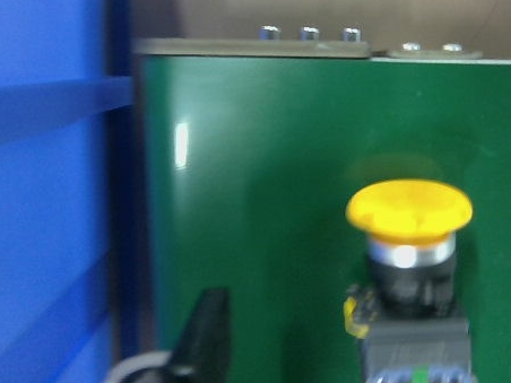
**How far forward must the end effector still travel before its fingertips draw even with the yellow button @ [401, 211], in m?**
Something like 0.009 meters.

